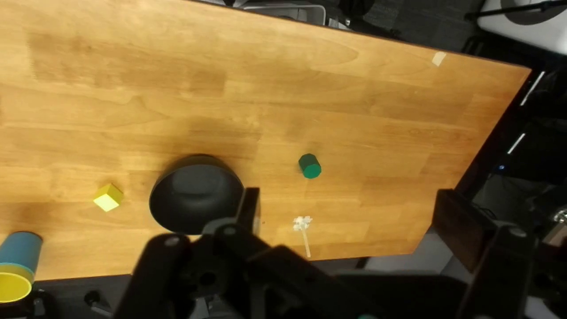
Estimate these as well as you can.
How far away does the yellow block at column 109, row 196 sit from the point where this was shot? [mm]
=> 585 millimetres
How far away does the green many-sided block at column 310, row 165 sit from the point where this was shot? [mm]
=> 654 millimetres
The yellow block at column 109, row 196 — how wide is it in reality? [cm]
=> 4.7 centimetres
